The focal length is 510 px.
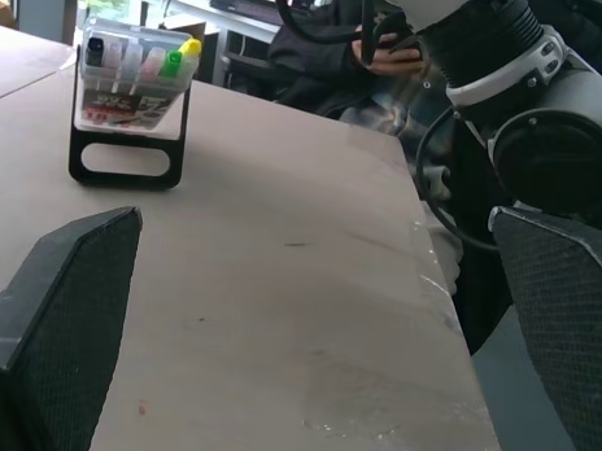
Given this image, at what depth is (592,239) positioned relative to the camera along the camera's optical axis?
0.259 feet

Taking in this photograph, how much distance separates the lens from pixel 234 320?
26.9 centimetres

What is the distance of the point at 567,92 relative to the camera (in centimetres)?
28.5

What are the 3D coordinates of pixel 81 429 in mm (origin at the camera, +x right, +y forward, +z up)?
(-31, 70, -29)

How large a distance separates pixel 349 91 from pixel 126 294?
91.2cm

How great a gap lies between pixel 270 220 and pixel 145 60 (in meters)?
0.139

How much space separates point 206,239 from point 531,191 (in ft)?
0.642

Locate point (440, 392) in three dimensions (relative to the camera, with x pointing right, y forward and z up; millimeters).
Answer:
(70, 269, -84)

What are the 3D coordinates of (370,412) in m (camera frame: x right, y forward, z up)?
(0.032, 0.244, -0.087)

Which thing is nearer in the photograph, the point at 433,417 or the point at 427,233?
the point at 433,417

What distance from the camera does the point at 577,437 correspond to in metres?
0.077

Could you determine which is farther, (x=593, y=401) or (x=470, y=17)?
(x=470, y=17)

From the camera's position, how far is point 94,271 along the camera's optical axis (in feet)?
0.250

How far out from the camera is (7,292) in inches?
2.53

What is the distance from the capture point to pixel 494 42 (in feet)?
0.919

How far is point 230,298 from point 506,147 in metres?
0.176

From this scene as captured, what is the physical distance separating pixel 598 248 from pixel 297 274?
0.823ft

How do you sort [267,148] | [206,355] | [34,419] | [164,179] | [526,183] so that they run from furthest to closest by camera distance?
[267,148] → [164,179] → [526,183] → [206,355] → [34,419]

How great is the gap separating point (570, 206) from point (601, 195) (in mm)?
16

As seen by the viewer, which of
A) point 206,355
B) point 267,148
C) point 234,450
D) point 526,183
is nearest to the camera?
point 234,450

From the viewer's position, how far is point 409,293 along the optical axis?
33.7 centimetres

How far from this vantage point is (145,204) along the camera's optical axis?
34.5 centimetres
